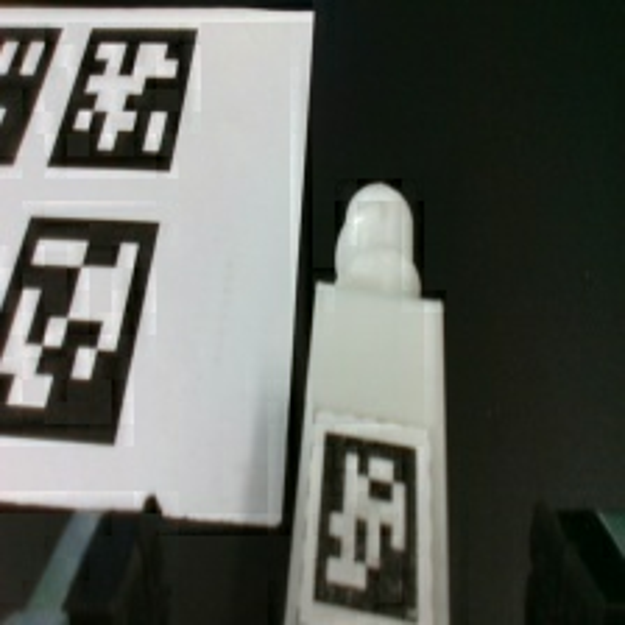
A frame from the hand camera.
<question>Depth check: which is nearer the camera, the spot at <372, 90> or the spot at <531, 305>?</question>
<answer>The spot at <531, 305>.</answer>
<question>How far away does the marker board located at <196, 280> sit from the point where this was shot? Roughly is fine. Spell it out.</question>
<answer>One hundred forty-eight millimetres.</answer>
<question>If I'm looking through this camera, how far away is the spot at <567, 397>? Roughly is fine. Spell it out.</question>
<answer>One hundred thirty millimetres.</answer>
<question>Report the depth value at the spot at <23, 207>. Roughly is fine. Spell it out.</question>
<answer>One hundred sixty-two millimetres.</answer>
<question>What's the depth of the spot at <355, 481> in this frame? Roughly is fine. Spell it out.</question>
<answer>Ninety-two millimetres.</answer>
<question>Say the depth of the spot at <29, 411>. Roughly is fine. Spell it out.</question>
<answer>One hundred thirty-four millimetres.</answer>
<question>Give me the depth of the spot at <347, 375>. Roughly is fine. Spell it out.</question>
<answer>One hundred millimetres.</answer>
